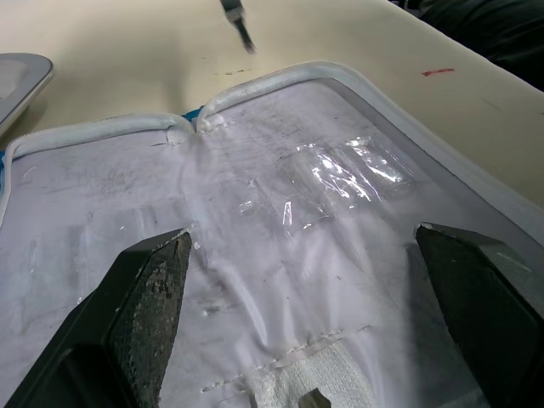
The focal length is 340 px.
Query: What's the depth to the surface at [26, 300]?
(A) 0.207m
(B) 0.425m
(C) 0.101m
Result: (C) 0.101m
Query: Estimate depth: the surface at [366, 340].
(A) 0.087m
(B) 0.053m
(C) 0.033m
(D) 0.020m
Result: (A) 0.087m
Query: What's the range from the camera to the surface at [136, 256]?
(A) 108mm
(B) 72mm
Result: (B) 72mm
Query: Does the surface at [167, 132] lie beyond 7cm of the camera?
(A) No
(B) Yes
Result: (B) Yes
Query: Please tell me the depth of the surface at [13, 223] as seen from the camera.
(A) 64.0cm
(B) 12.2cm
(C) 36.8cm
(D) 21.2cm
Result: (B) 12.2cm
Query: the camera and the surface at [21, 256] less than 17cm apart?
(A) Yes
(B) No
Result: (A) Yes
